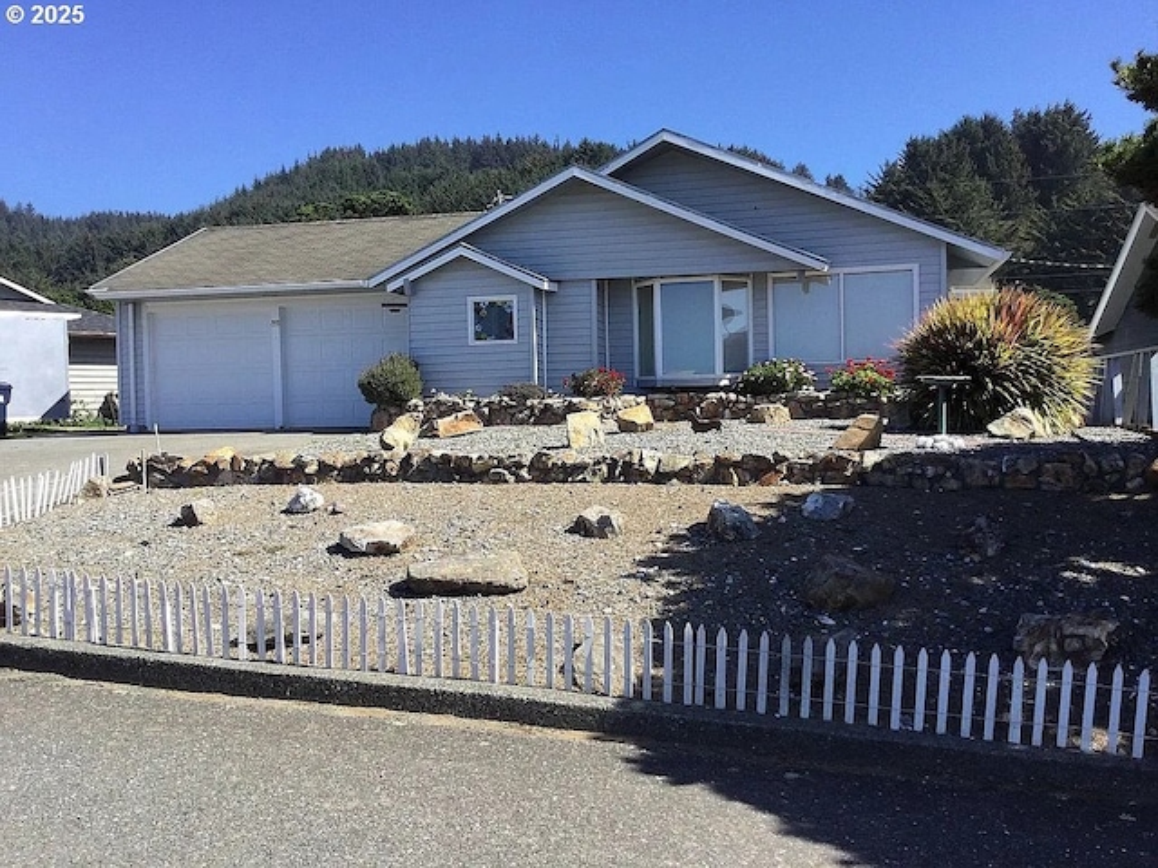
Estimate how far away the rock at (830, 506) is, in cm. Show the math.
Opposite edges: (801, 505), (852, 508)
Physical size ≈ 37.2 cm
Size in the image = √((852 − 801)² + (508 − 505)²) = 51 px
Focal length ≈ 1070 px
Distance = focal length × physical size ÷ size in the image = 1070 × 37.2 ÷ 51 = 780.5 cm
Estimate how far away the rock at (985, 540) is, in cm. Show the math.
Opposite edges: (982, 515), (982, 560)
Physical size ≈ 28.8 cm
Size in the image = 560 − 515 = 45 px
Distance = focal length × physical size ÷ size in the image = 1070 × 28.8 ÷ 45 = 684.8 cm
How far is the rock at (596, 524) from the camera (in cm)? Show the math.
Opposite edges: (571, 523), (622, 523)
Physical size ≈ 37.3 cm
Size in the image = 622 − 571 = 51 px
Distance = focal length × physical size ÷ size in the image = 1070 × 37.3 ÷ 51 = 782.6 cm
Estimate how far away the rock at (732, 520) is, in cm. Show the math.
Opposite edges: (707, 526), (757, 527)
Physical size ≈ 35.3 cm
Size in the image = √((757 − 707)² + (527 − 526)²) = 50 px
Distance = focal length × physical size ÷ size in the image = 1070 × 35.3 ÷ 50 = 755.4 cm
